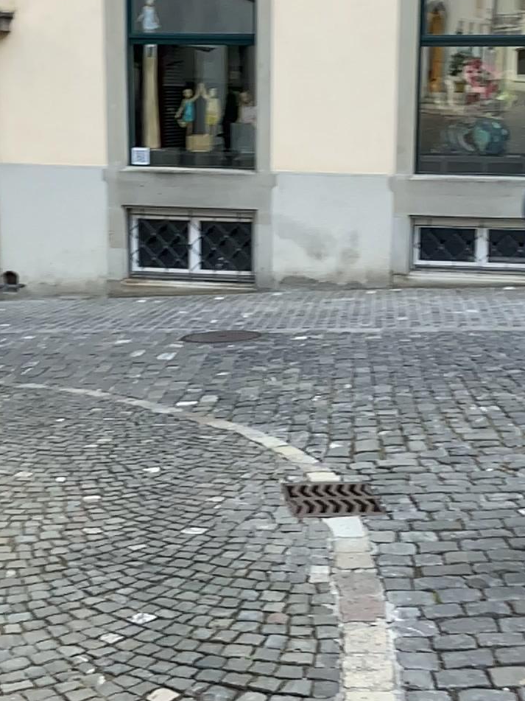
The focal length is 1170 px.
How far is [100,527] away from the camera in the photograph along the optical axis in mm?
4595

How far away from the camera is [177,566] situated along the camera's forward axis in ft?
13.7

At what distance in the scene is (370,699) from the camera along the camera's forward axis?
10.3 feet

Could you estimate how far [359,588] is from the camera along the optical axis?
156 inches
